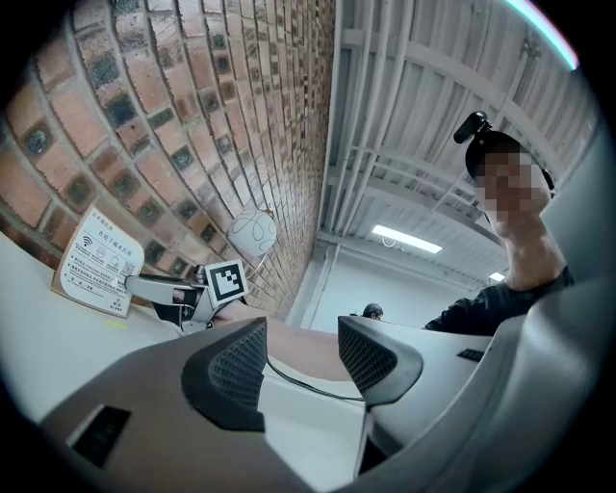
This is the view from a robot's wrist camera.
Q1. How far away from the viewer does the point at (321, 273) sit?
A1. 3.20 metres.

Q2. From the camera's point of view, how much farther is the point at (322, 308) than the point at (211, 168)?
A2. Just about 2.69 metres.

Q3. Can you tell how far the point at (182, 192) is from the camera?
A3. I'd say 0.25 metres.

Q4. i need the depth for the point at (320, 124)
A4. Maybe 0.94 metres.

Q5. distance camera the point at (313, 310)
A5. Its depth is about 2.84 metres.

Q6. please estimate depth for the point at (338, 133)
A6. 1.65 metres, roughly.

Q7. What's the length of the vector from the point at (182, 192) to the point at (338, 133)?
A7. About 2.09 metres, straight-line.

